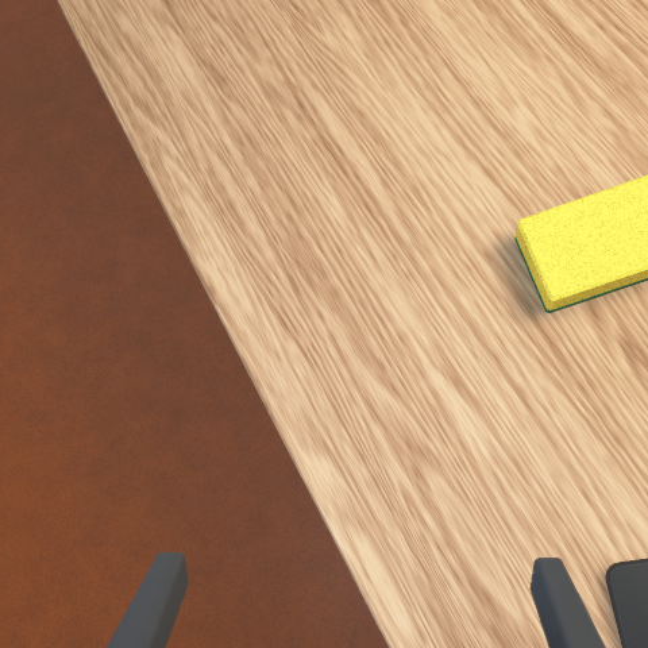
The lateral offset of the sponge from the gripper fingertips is 16 centimetres right.
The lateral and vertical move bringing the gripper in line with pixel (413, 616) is 3 centimetres right and 21 centimetres down.
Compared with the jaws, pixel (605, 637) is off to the right.
